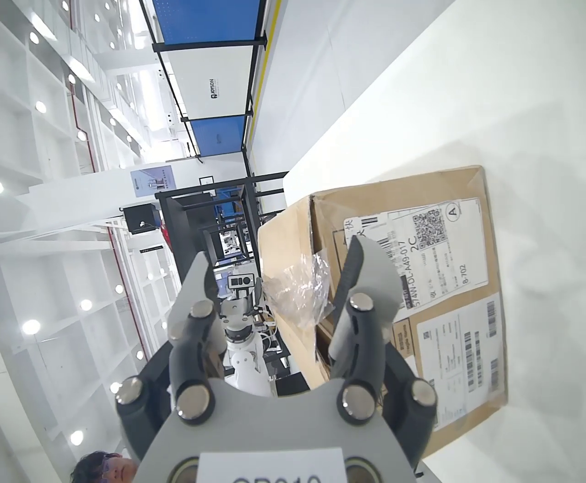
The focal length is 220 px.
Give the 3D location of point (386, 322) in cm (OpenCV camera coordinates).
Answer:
(3.6, 2.9, 7.9)

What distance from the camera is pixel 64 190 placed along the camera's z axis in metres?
2.671

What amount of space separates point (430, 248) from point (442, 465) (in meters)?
0.396

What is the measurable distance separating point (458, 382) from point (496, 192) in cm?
16.3

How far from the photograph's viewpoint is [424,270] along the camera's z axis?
16.6 centimetres

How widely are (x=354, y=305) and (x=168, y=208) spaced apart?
85.8 centimetres

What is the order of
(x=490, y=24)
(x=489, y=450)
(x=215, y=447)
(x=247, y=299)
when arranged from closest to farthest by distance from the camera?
(x=215, y=447), (x=490, y=24), (x=489, y=450), (x=247, y=299)

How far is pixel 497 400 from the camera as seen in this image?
0.628ft

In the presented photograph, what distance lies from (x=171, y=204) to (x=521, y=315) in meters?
0.945

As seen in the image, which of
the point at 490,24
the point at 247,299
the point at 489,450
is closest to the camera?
the point at 490,24

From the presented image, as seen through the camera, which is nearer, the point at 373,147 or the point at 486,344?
the point at 486,344

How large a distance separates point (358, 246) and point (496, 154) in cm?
16.9

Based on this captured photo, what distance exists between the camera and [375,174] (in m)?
0.315

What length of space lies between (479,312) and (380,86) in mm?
268

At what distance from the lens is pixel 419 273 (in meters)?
0.166

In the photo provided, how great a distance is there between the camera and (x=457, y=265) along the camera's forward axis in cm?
17.3

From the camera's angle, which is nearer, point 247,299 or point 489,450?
point 489,450

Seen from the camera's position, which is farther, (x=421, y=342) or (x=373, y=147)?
(x=373, y=147)

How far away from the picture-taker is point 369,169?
1.074 ft

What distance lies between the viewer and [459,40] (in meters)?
0.164

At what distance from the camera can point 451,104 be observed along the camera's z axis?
0.619 feet

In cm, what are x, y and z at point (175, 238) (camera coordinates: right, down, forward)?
(-40.1, -0.7, 80.4)

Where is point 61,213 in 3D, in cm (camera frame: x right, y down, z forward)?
(-286.6, -34.8, 270.3)
